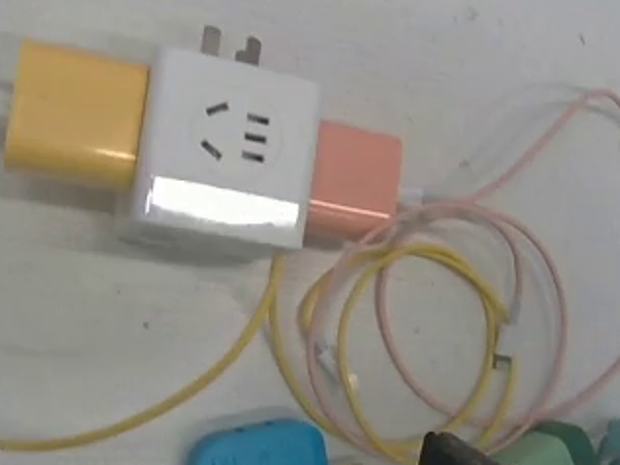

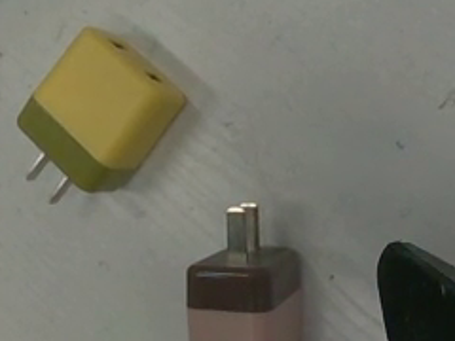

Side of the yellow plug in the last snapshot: left.
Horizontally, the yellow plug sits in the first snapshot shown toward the left.
